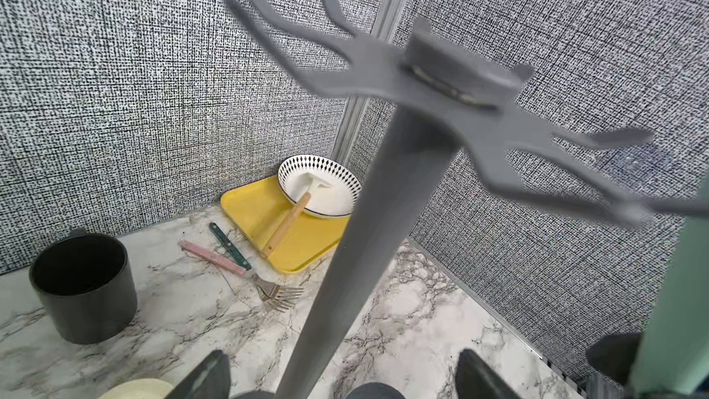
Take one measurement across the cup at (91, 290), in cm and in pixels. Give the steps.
True size ≈ 11.7 cm
Edges: (63, 239), (116, 334)
Size in pixels = √((116 - 63)² + (334 - 239)²) = 109 px
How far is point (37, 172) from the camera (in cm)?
34.5
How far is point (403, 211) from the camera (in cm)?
7.9
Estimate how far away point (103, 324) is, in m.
0.32
